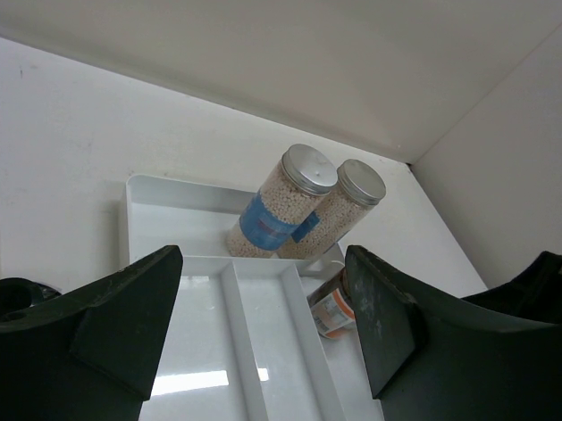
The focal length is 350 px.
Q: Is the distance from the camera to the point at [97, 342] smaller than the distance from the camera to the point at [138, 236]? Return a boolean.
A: true
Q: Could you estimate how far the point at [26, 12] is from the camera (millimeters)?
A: 464mm
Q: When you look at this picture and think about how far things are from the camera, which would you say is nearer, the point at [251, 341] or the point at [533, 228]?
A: the point at [251, 341]
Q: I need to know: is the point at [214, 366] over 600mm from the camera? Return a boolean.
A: false
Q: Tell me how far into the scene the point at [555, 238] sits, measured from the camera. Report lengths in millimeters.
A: 672mm
